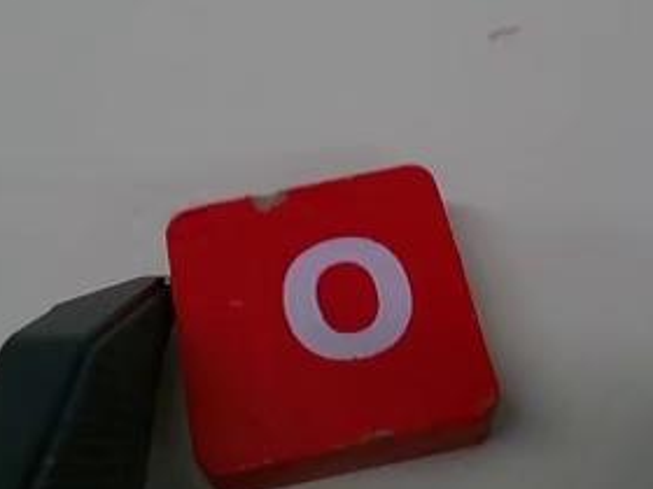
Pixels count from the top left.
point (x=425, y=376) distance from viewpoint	10cm.
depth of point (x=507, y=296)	12cm.
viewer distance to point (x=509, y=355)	12cm.
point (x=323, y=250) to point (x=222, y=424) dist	2cm.
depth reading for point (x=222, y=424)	10cm.
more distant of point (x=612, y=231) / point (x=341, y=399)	Point (x=612, y=231).
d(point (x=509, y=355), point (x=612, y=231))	2cm.
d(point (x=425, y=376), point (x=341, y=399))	1cm.
